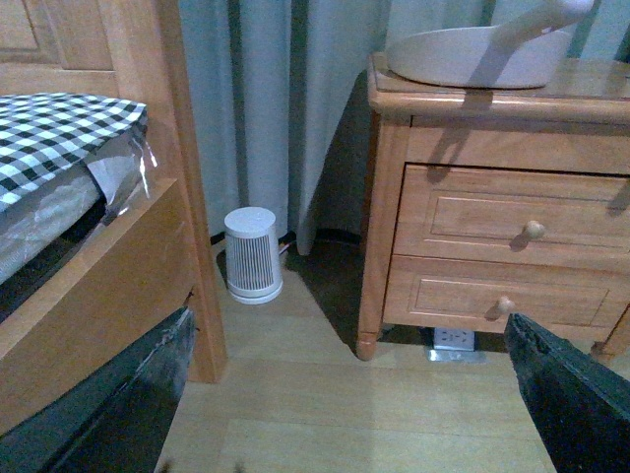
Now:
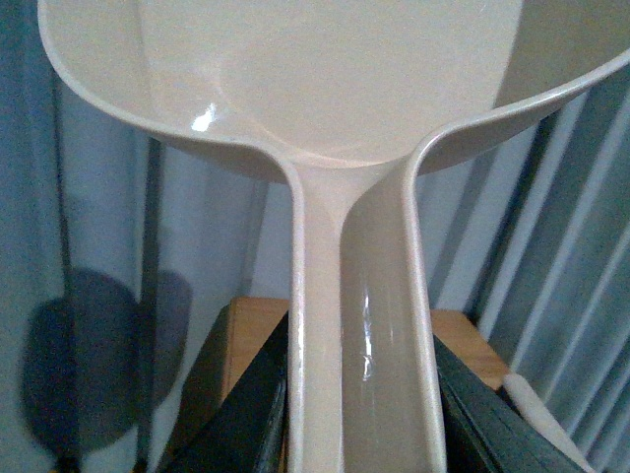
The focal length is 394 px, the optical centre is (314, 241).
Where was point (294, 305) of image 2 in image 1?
moved
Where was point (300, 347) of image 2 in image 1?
moved
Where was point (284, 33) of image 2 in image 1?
out of view
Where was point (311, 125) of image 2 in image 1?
out of view
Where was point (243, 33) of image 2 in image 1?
out of view
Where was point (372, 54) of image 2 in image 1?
out of view
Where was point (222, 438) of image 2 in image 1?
on the gripper
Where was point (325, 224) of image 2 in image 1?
out of view
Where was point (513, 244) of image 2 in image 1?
out of view
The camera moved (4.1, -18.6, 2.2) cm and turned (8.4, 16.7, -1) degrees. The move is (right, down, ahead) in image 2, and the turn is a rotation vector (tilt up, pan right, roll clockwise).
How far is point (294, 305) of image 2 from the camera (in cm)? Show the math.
In image 1: it moved, so can't triangulate
Depth ~ 7.8 cm
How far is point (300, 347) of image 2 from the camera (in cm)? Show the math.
In image 1: it moved, so can't triangulate
Depth ~ 7.5 cm
